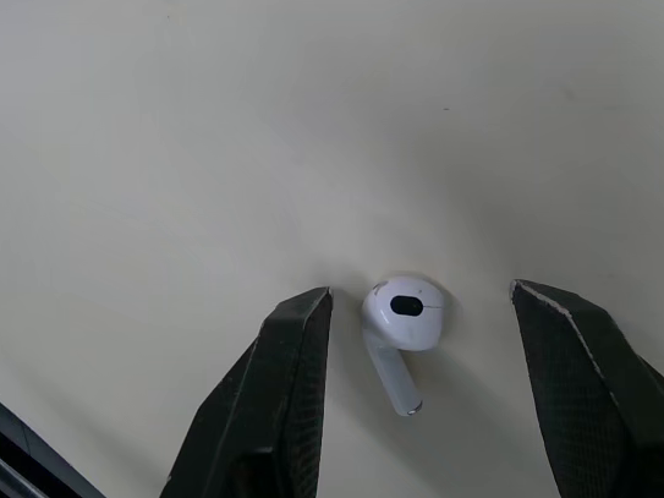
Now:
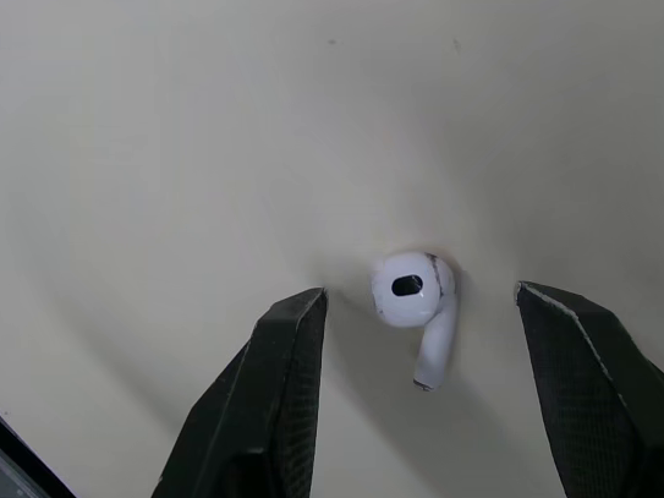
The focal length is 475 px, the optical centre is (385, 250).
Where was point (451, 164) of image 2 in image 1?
[602, 203]
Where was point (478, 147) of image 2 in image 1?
[628, 182]
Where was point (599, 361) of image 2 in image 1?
on the gripper
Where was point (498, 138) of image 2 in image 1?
[647, 171]
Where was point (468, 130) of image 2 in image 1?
[616, 167]
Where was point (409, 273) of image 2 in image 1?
moved
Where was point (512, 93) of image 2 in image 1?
[657, 124]
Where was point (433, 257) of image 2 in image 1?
moved
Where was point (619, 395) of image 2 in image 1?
on the gripper
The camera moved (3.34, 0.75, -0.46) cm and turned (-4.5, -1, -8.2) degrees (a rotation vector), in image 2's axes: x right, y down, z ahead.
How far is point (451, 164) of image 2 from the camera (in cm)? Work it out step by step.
Same point in image 1: (602, 203)
Lens distortion: small
Corrected for the turn = (602, 203) rotated by (4.5, 1, 8.2) degrees = (621, 197)
Parallax in x = 621 - 451 = 170 px
Pixels from centre = 621 - 385 = 236 px
Depth = (focal length × move right - pixels from centre × move ahead) / parallax = (475 × 3.34 - 236 × (-0.46)) / 170 = (1586.5 - (-108.56)) / 170 = 1695.06 / 170 = 10.0 cm
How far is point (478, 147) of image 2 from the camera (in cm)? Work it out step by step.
Same point in image 1: (628, 182)
Lens distortion: small
Corrected for the turn = (628, 182) rotated by (4.5, 1, 8.2) degrees = (652, 180)
Parallax in x = 652 - 478 = 174 px
Pixels from centre = 652 - 385 = 267 px
Depth = (focal length × move right - pixels from centre × move ahead) / parallax = (475 × 3.34 - 267 × (-0.46)) / 174 = (1586.5 - (-122.82)) / 174 = 1709.32 / 174 = 9.8 cm
